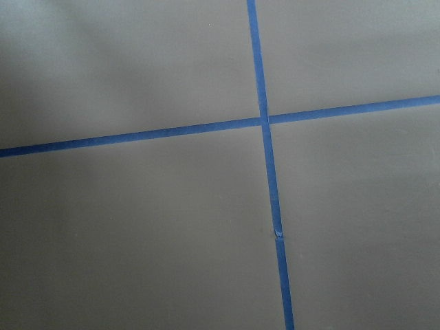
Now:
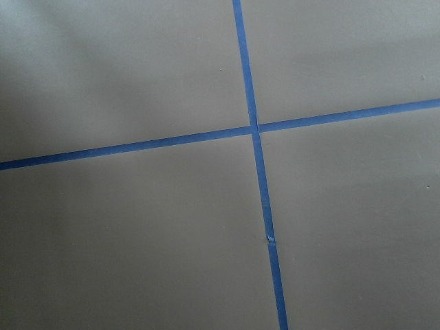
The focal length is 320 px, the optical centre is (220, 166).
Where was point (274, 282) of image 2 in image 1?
[281, 278]
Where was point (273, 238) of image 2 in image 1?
[280, 233]
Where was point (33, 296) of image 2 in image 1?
[33, 287]
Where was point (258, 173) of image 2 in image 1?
[267, 166]
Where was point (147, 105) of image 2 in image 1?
[154, 93]
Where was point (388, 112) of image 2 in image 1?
[402, 106]
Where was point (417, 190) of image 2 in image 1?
[430, 187]
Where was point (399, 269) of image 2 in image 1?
[408, 267]
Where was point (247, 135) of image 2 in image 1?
[256, 126]
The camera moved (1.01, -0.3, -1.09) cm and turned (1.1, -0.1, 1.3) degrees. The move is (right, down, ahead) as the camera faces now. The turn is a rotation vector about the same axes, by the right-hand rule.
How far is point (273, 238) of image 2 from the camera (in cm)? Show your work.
Same point in image 1: (280, 233)
Lens distortion: small
Without the rotation = (280, 233) rotated by (-1.1, 0.1, -1.3) degrees = (282, 238)
Disparity in x = 282 - 273 = 9 px, too small to triangulate
Depth ≈ 37.8 cm
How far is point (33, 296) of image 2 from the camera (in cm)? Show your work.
Same point in image 1: (33, 287)
Lens distortion: small
Without the rotation = (33, 287) rotated by (-1.1, 0.1, -1.3) degrees = (35, 298)
Disparity in x = 35 - 33 = 2 px, too small to triangulate
Depth ≈ 38.8 cm
